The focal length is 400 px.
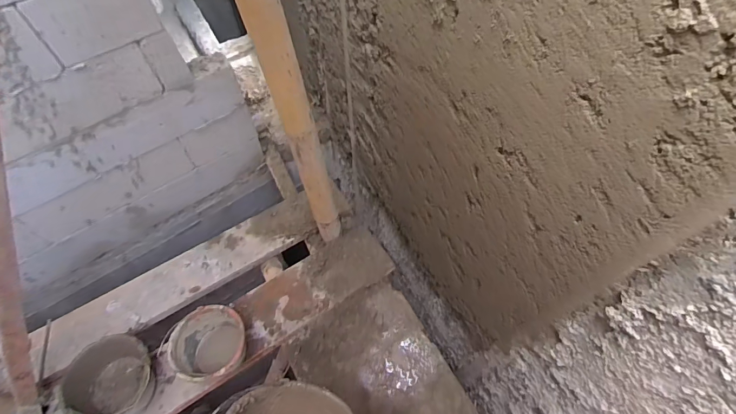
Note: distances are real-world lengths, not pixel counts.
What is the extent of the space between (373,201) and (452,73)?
1.099 metres

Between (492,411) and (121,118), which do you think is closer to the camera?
(121,118)

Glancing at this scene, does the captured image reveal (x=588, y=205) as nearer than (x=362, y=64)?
Yes

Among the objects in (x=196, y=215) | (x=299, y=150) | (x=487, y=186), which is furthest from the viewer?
(x=196, y=215)

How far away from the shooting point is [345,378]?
135.9cm

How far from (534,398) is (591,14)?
1199 millimetres

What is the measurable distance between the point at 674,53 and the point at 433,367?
3.791 feet

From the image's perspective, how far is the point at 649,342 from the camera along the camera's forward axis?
76.6 cm

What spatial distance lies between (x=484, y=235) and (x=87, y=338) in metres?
1.316

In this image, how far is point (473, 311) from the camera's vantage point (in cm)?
140.3

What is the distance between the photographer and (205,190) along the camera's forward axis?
1.801 meters

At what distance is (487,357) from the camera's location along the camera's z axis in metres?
1.478

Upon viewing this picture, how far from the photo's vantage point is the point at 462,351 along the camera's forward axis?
5.888 feet

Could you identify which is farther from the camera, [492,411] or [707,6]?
[492,411]

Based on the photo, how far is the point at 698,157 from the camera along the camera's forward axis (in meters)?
0.514

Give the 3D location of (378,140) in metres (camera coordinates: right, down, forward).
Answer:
(0.039, -0.246, 1.484)

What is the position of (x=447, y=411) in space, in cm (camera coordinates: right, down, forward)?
(25.5, 65.5, 129.5)

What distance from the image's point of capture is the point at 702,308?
24.77 inches

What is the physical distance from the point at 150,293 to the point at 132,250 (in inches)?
13.35

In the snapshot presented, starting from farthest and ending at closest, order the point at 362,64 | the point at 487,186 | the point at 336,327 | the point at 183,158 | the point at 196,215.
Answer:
the point at 196,215, the point at 183,158, the point at 336,327, the point at 362,64, the point at 487,186

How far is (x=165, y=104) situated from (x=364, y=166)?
2.617 feet

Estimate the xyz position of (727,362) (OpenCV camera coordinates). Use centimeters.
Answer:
(56.6, 24.5, 63.5)

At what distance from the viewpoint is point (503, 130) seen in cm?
83.1
